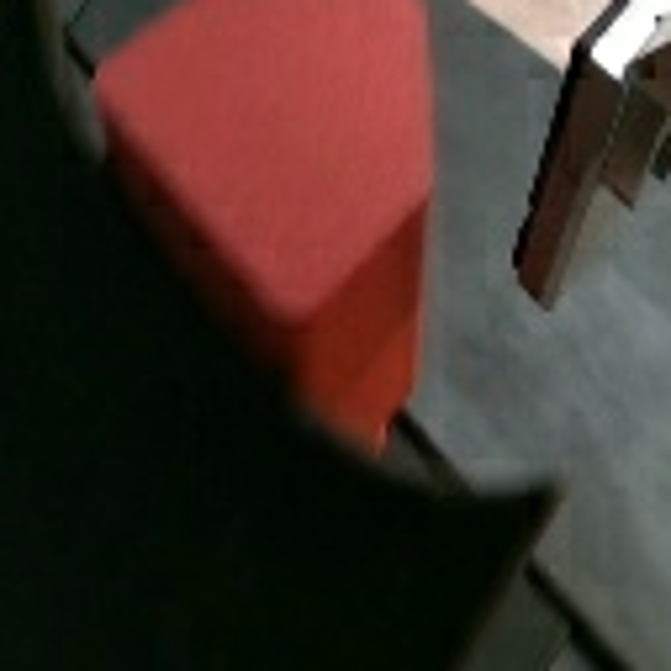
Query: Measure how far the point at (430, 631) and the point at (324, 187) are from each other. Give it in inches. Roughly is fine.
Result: 2
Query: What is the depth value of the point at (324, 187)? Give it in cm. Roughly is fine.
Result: 12
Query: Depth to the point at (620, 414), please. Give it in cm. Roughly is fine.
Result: 36
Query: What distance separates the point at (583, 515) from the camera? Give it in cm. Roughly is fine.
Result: 33
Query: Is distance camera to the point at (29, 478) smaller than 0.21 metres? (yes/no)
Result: Yes.
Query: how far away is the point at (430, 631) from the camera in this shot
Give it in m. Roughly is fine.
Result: 0.10
